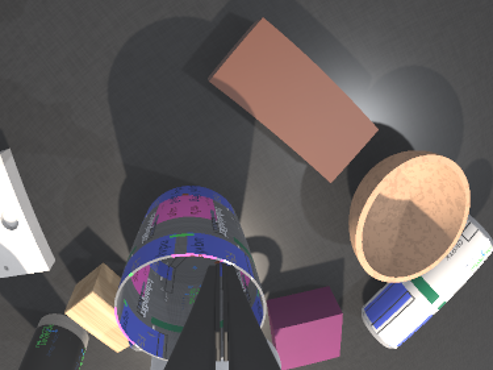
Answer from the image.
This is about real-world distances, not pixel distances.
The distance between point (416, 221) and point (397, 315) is 80 millimeters.
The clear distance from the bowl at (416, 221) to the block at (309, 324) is 45 millimeters.
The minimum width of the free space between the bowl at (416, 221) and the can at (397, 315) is 10 millimeters.
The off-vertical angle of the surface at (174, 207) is 3°.
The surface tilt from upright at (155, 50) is 90°.
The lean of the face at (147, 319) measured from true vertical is 2°.
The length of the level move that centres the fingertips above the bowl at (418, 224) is 143 millimeters.
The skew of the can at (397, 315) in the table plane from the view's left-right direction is 52°.
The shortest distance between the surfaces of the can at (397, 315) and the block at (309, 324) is 26 millimeters.
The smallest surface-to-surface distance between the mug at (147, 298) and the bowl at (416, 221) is 69 millimeters.
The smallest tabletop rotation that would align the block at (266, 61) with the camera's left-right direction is 41°.
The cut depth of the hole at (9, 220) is 5 millimeters.
